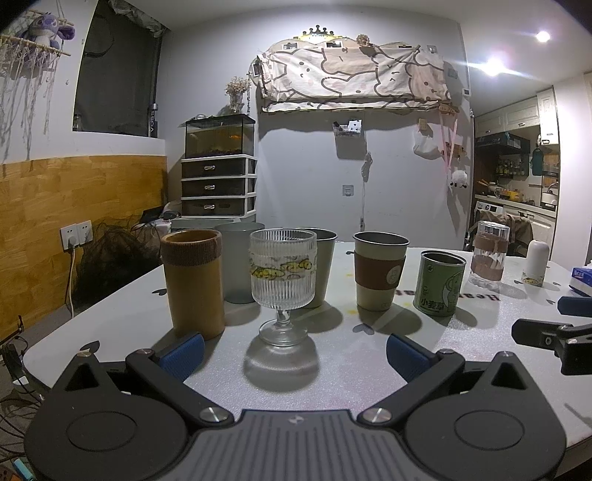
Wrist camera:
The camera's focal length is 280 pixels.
- Compared with the green tin at (440, 283), is the fish tank at (220, 135) the object that calls for a narrower grip from the robot hand?
- no
- Would pushing the fish tank at (220, 135) away from the sleeved cup at (379, 274) send it rightward in this image?
- no
- Suppose the robot's fingers can barely span the fish tank at (220, 135). Would they span the sleeved cup at (379, 274)?
- yes
